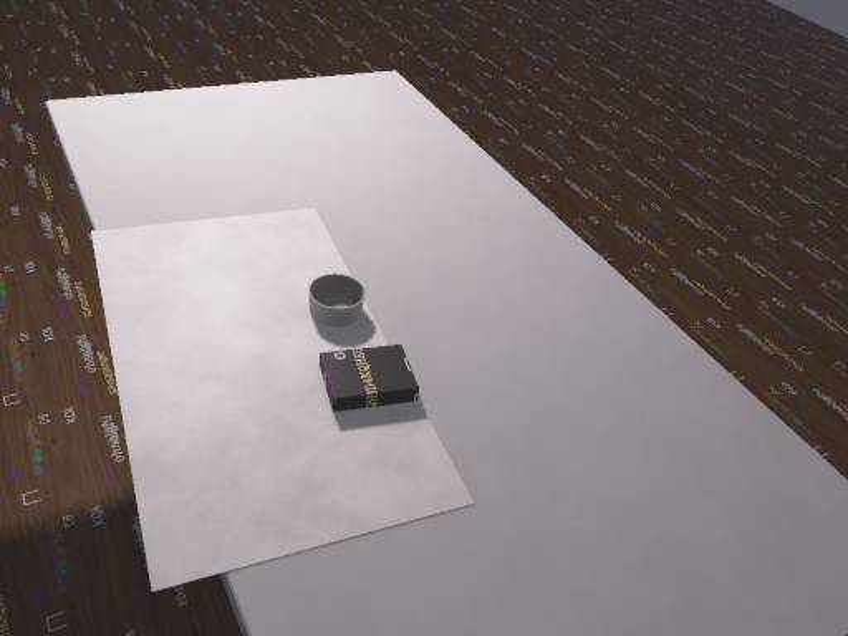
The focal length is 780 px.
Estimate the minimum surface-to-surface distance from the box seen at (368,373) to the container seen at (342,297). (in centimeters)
5.7 cm
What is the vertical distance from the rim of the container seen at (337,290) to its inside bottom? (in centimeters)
2.5 cm
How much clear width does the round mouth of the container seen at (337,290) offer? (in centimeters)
6.1 cm
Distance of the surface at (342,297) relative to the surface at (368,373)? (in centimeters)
14.7 cm
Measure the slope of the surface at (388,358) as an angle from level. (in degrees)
0°
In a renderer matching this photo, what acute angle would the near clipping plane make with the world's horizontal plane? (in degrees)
51°
